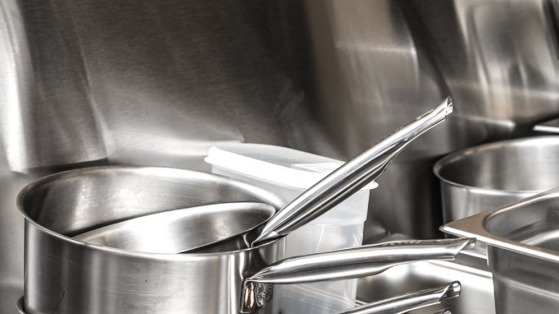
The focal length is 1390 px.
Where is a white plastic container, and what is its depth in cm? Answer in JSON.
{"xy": [305, 237], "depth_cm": 120.8}
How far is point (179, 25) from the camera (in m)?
1.230
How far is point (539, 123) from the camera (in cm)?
170.2
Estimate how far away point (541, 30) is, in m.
1.679
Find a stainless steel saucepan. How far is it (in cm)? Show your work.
Position in the image: (167, 278)
Edges: (25, 250), (452, 258)
Size in the image = sqrt((452 - 25)^2 + (258 - 250)^2) = 427 px
Real size: about 31.7 cm
Distance from the camera = focal length * real size / size in the image = 1390 * 31.7 / 427 = 103.2 cm
